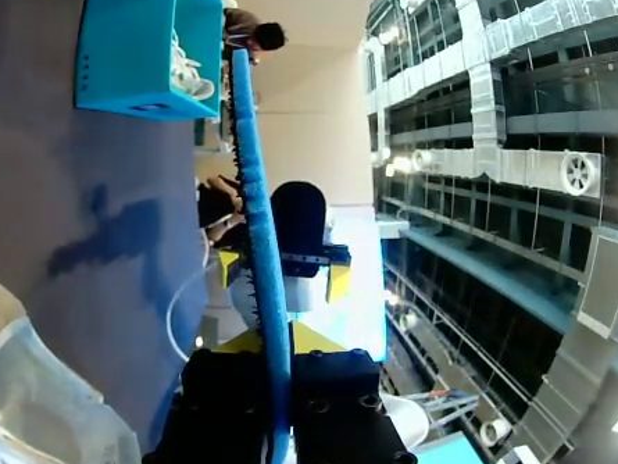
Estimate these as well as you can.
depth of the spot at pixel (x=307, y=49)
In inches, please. About 90.2in from the camera.
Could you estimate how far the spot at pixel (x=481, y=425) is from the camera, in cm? 417.7cm.
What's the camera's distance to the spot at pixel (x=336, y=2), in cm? About 188.2cm from the camera.
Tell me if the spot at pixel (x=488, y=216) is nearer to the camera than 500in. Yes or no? yes
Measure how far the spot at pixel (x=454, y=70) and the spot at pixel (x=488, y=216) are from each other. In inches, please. Approximately 112.6in.
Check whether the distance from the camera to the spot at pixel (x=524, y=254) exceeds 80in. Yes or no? yes
